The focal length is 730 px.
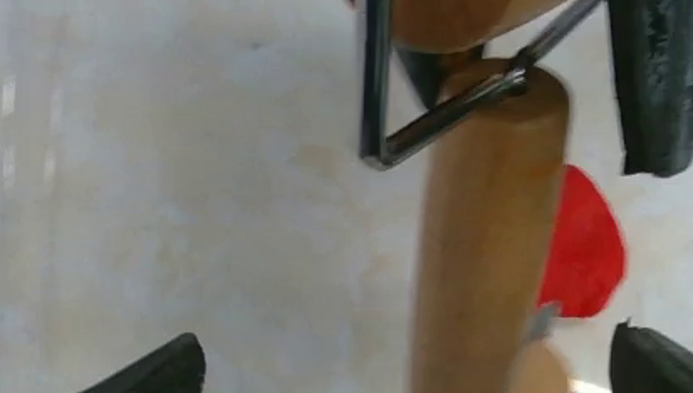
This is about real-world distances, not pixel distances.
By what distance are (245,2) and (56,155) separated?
0.106m

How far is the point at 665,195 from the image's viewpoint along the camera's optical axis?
30.9 cm

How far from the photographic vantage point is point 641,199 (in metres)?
0.309

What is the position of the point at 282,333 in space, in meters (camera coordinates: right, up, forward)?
(-0.027, -0.058, 0.309)

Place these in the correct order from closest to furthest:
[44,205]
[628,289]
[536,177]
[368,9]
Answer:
1. [368,9]
2. [536,177]
3. [628,289]
4. [44,205]

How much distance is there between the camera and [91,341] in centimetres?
31.4

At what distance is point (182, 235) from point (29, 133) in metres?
0.081

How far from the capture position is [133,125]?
330 millimetres

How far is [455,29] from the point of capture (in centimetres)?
8.1

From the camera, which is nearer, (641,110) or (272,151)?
(641,110)

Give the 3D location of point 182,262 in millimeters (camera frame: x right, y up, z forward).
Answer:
(-70, -29, 318)

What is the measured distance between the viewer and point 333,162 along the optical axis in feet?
1.053

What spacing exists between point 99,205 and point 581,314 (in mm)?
210

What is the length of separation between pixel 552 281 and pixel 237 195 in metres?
0.139

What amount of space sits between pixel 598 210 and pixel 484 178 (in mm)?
213

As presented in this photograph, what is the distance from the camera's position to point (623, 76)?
8.7cm

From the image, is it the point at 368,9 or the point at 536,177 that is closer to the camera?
the point at 368,9

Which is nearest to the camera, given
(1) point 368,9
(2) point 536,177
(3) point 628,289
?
(1) point 368,9

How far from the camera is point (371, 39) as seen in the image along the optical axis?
8.1cm

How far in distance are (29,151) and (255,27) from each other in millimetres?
112

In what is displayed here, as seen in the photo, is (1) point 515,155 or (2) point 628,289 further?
(2) point 628,289

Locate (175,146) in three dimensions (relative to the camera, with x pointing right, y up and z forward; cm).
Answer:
(-7.3, 2.1, 32.7)

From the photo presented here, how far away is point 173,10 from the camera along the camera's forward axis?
0.338 metres
